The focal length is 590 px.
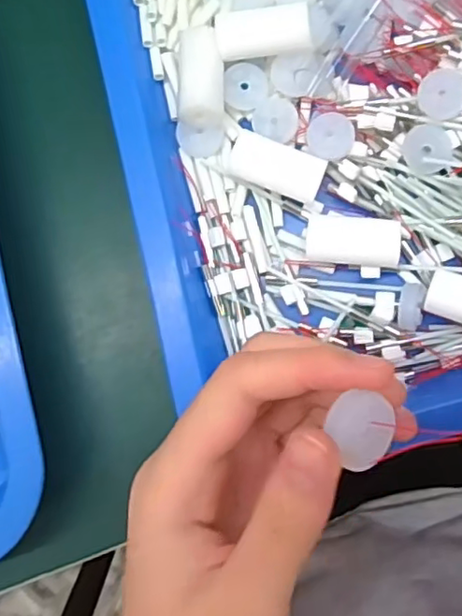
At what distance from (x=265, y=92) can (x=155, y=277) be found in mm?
97

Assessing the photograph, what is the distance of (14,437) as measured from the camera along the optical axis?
252mm

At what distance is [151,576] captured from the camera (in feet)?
0.579

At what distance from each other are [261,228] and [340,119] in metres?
0.060

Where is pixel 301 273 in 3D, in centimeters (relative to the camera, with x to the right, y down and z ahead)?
(3.4, -1.7, 26.6)

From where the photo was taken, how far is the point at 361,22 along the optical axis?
0.835ft

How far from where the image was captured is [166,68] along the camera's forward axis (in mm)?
262

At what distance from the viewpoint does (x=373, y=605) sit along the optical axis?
361mm

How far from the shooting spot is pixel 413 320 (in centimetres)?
24.5

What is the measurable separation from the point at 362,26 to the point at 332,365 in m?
0.178

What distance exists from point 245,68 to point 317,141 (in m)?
0.047

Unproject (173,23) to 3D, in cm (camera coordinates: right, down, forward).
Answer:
(-2.4, -12.8, 26.0)

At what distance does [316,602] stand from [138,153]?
286 mm

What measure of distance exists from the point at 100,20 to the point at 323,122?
0.104m

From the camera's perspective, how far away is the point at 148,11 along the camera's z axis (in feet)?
0.849

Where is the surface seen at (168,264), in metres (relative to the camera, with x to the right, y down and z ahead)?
(-0.023, -0.019, 0.246)

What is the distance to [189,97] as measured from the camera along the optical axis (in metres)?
0.248

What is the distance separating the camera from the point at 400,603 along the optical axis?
356mm
